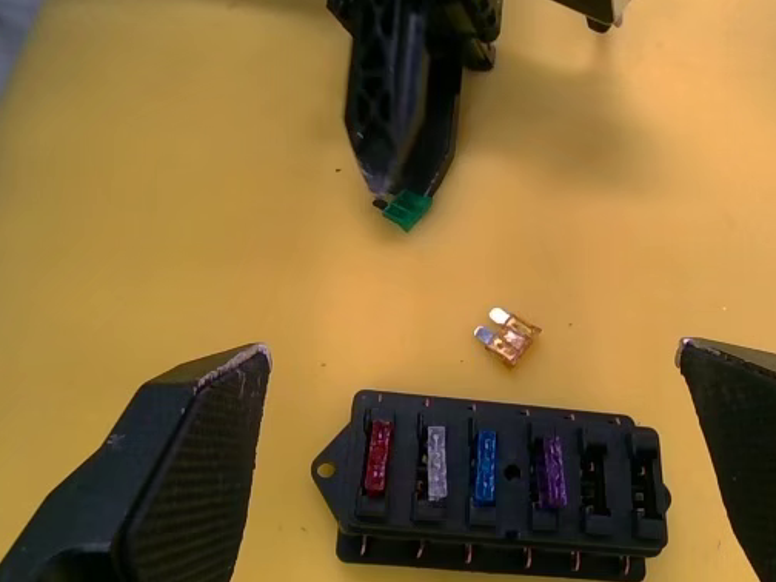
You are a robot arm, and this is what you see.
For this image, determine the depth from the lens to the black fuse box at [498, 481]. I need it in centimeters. 16.6
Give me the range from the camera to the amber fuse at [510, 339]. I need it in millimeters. 210
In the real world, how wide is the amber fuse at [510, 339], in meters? 0.017
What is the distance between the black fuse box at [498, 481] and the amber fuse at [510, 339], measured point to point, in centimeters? 5.8
